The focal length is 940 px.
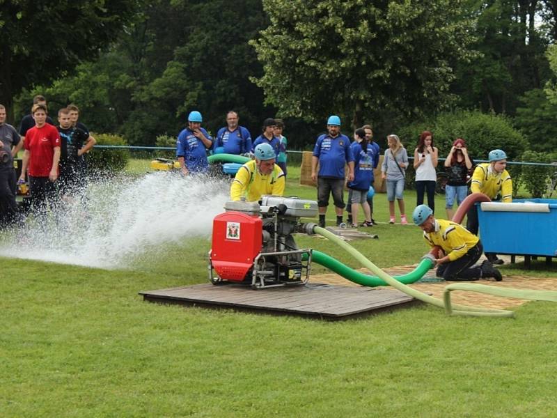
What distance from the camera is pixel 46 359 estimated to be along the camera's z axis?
6.51 meters

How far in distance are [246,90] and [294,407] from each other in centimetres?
6473

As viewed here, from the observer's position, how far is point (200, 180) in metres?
14.6

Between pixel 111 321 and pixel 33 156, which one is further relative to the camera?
pixel 33 156

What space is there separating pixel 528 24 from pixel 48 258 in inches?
2348

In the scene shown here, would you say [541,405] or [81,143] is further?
[81,143]

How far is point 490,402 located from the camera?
18.3 feet

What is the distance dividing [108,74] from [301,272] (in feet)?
218

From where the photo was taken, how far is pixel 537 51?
65.8 meters

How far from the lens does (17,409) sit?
5.38 metres

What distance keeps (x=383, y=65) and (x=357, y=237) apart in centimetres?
2378

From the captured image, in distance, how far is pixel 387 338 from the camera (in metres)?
7.36

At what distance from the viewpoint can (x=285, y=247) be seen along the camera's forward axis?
9.79m

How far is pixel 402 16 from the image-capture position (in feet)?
121

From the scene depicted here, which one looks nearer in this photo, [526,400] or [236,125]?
[526,400]

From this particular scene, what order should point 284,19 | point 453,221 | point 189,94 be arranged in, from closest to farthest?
point 453,221
point 284,19
point 189,94

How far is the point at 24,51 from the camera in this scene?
22.5m

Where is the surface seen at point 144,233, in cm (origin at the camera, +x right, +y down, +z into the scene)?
(-180, 32, 1257)

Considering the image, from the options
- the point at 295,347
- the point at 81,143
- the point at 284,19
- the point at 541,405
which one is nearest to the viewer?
the point at 541,405

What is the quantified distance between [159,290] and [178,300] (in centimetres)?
41

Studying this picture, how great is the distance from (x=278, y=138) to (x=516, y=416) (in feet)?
40.7

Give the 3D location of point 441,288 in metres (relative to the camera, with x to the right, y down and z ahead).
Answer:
(1.84, 0.89, 10.57)

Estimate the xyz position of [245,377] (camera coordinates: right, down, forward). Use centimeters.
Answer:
(-22, 110, 613)
